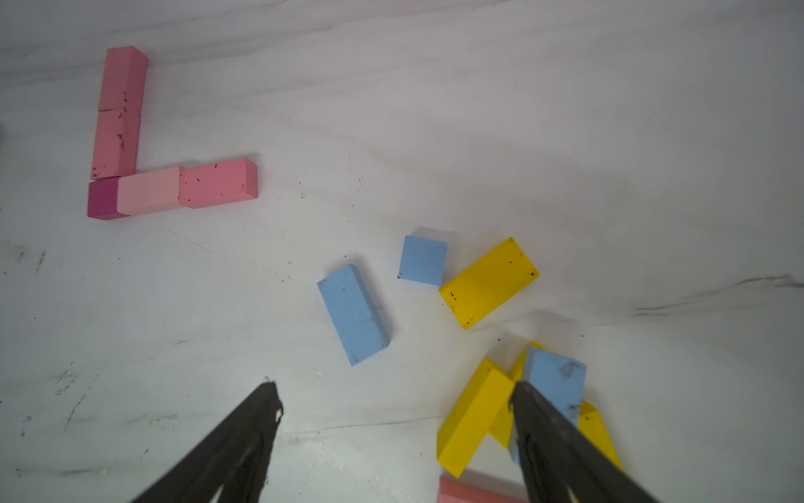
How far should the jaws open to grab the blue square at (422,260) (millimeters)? 31 millimeters
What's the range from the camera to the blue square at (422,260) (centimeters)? 19.8 centimeters
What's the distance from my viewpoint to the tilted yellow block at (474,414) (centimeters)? 16.5 centimeters
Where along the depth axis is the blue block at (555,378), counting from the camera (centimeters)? 16.2 centimeters
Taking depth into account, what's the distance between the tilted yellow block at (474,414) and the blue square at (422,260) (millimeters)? 93 millimeters
